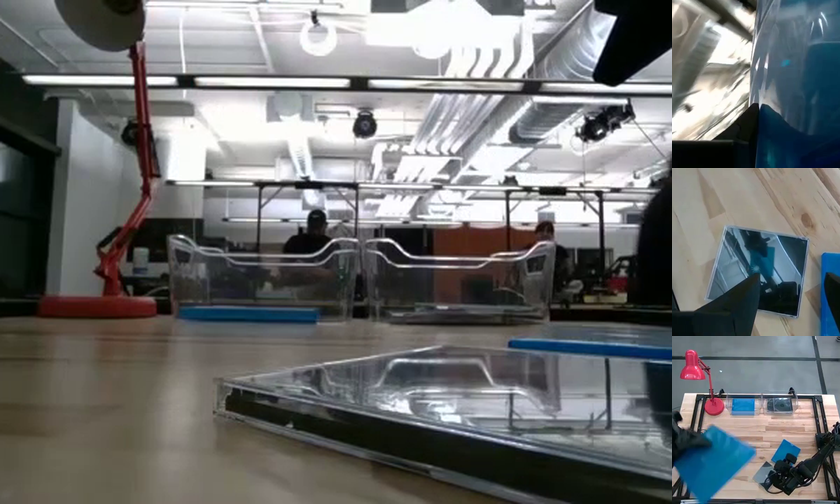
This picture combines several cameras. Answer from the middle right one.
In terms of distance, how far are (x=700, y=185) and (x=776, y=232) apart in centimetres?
17.8

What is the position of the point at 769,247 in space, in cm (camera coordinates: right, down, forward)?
(2.3, -0.7, 25.1)

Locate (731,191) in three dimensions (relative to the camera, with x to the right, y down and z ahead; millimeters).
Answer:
(-44, -115, 293)

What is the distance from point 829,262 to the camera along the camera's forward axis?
220 millimetres

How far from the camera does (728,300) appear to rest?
0.068 metres

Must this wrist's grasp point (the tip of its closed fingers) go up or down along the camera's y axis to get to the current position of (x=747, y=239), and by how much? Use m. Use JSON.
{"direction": "up", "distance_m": 0.041}

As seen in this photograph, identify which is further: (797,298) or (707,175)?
(707,175)

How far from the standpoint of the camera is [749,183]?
291 millimetres

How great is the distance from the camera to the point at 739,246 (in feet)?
0.856

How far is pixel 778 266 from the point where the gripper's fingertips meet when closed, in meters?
0.135

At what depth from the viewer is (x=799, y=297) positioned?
22.3cm

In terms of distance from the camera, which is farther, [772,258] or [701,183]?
[701,183]

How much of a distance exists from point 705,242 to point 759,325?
0.163m

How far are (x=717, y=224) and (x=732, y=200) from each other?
0.054 m

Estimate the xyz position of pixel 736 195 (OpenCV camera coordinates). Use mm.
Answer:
(-36, -106, 289)

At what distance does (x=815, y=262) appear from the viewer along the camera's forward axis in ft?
0.766

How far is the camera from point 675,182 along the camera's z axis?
0.319 m

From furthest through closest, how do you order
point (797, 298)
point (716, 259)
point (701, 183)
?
point (701, 183) > point (716, 259) > point (797, 298)

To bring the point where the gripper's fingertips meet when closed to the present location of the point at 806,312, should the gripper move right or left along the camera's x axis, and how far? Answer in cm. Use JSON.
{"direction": "right", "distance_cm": 5.0}

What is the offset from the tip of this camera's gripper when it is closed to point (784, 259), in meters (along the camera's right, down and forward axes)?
(0.020, -0.007, 0.135)

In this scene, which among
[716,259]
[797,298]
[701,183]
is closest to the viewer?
[797,298]

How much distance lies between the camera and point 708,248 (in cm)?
27.1

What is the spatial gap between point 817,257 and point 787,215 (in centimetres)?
9.0

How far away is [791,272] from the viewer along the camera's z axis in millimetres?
235

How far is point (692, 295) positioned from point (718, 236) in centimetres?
10.6

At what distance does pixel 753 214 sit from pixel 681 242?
13.5 cm
